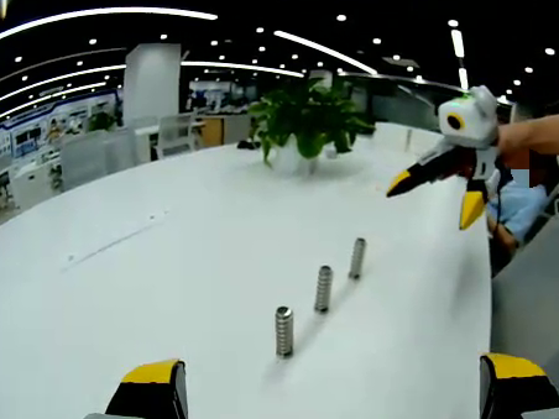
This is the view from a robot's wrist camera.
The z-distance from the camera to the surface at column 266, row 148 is 0.821 meters.
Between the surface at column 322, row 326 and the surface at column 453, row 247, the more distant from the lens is the surface at column 453, row 247.
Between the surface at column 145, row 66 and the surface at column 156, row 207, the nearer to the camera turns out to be the surface at column 156, row 207.
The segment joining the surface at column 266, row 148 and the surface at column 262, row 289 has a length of 0.583 meters.
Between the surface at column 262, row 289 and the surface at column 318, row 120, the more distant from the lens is the surface at column 318, row 120.
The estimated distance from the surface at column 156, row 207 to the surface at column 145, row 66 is 5.719 meters.
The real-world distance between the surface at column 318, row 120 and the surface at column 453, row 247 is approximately 0.485 meters.
